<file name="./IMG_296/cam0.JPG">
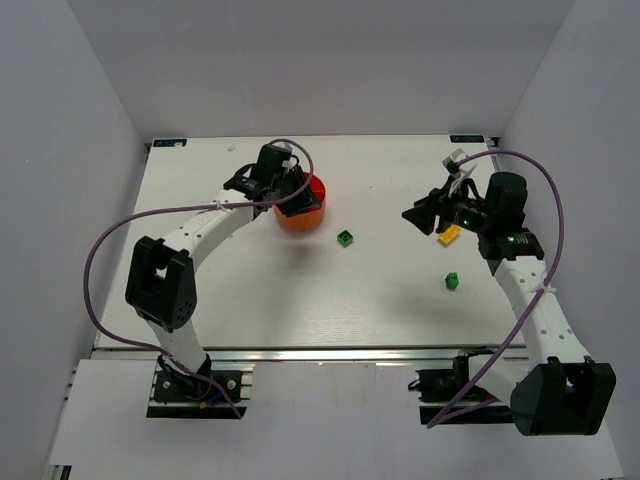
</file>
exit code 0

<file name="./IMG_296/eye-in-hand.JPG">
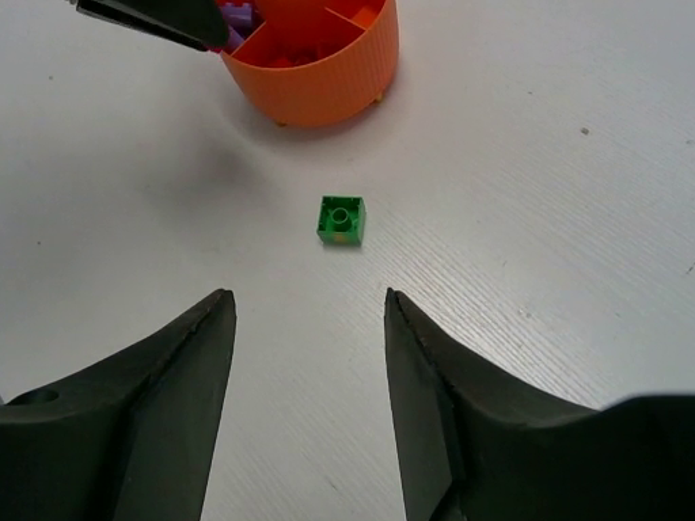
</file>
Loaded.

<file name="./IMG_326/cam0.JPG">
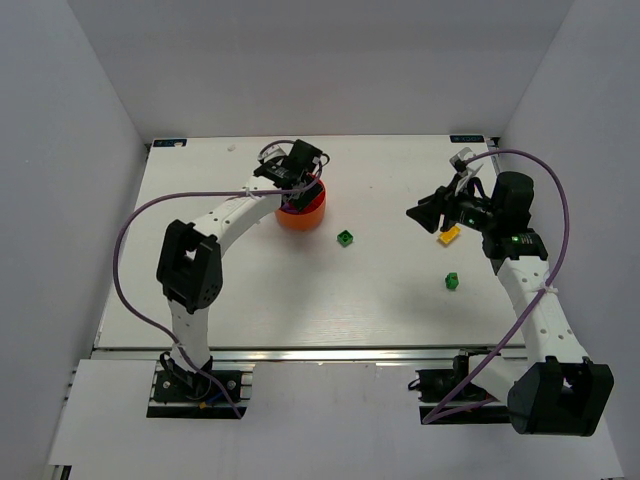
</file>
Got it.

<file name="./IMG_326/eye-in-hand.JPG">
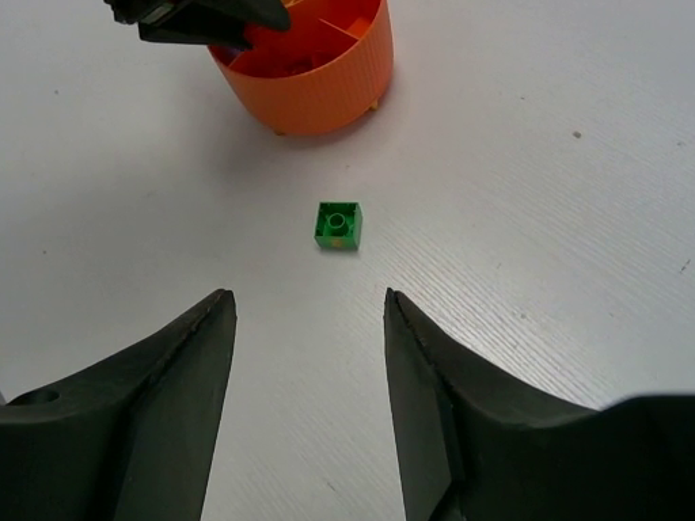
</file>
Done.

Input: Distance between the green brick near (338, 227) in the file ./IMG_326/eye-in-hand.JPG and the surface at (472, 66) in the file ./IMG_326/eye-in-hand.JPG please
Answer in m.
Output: about 0.199 m
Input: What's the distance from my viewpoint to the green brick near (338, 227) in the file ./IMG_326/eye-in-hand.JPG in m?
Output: about 0.412 m
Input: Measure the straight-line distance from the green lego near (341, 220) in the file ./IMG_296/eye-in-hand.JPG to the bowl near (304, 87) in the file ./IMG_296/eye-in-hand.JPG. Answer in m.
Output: about 0.105 m
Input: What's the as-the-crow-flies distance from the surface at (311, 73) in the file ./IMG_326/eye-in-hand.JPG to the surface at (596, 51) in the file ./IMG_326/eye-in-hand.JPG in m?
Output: about 0.252 m
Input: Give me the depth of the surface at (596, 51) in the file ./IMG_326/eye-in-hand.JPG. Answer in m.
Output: about 0.451 m
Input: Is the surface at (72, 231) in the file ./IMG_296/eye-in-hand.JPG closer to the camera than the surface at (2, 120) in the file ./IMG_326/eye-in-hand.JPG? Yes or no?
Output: yes
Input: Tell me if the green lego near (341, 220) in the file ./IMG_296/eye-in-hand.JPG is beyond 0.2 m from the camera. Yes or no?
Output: yes
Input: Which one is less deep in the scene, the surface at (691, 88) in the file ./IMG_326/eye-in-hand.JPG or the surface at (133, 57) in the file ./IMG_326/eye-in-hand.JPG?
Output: the surface at (691, 88) in the file ./IMG_326/eye-in-hand.JPG
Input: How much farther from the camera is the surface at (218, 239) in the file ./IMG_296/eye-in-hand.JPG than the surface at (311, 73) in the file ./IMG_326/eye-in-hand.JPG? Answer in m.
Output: 0.062 m
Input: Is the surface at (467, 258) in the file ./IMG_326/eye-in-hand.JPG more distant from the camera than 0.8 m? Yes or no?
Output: no
